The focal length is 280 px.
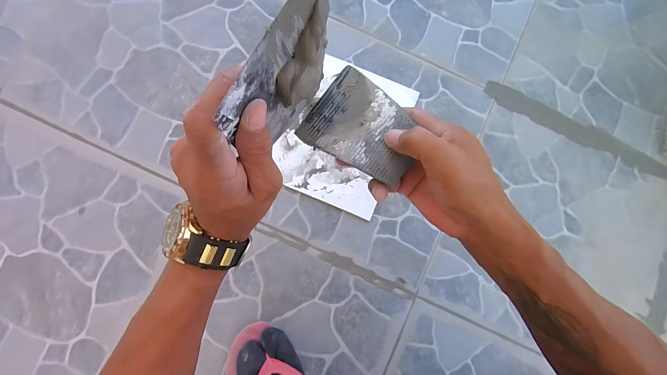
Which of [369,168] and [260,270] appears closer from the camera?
[369,168]

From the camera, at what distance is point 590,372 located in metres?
0.234

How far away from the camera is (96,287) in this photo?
0.457 meters

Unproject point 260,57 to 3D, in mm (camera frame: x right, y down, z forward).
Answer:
(-36, -65, 139)

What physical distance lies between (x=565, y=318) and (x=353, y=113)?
0.247 m

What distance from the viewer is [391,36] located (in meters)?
0.534

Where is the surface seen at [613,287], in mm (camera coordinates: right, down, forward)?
(502, 180, 504)

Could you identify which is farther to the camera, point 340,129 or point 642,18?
point 642,18

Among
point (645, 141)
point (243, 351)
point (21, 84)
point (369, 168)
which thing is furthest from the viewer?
point (645, 141)

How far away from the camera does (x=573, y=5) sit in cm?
55.9

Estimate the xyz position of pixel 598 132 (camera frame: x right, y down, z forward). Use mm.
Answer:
(504, -104, 534)

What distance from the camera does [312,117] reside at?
26.3 cm

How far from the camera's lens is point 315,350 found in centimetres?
46.8

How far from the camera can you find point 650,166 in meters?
0.528

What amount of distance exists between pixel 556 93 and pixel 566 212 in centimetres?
22.6

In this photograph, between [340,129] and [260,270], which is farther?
[260,270]

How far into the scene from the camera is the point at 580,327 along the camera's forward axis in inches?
8.94

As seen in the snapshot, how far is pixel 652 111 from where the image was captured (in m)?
0.541

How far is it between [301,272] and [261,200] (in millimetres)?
307

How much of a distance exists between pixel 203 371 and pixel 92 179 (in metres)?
0.370

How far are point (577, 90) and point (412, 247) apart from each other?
0.441 meters

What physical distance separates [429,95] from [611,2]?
1.391ft

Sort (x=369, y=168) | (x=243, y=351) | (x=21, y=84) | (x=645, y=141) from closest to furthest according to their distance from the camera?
1. (x=369, y=168)
2. (x=243, y=351)
3. (x=21, y=84)
4. (x=645, y=141)
